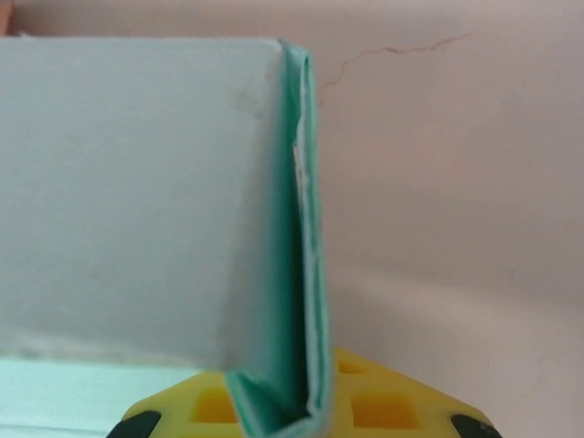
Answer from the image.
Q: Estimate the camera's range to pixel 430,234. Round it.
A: About 21 centimetres.
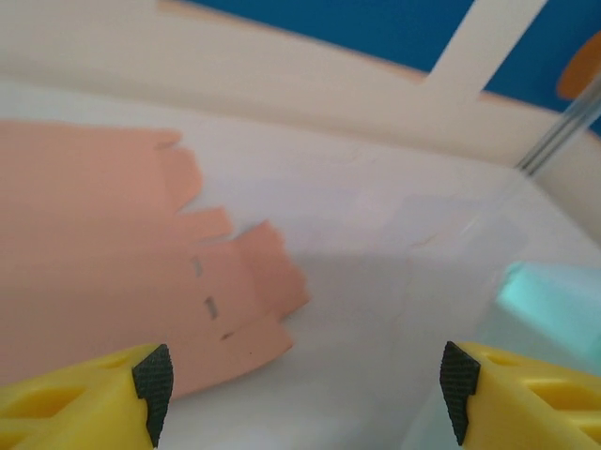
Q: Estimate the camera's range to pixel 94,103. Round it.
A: About 44 centimetres.
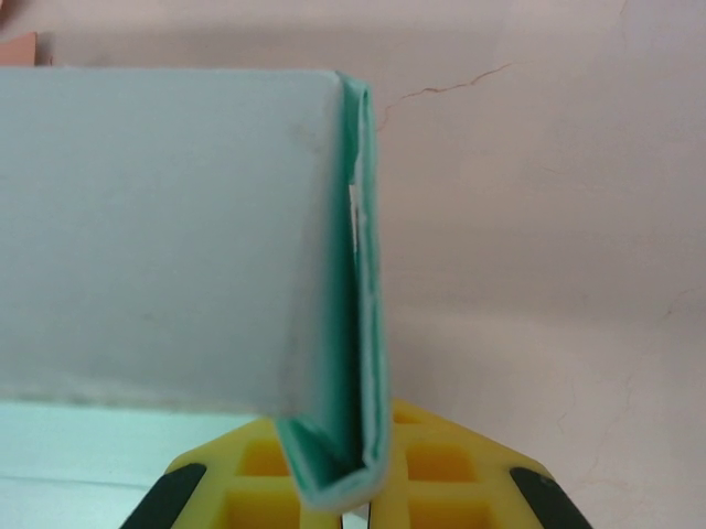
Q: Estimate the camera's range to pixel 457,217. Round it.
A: About 22 centimetres.
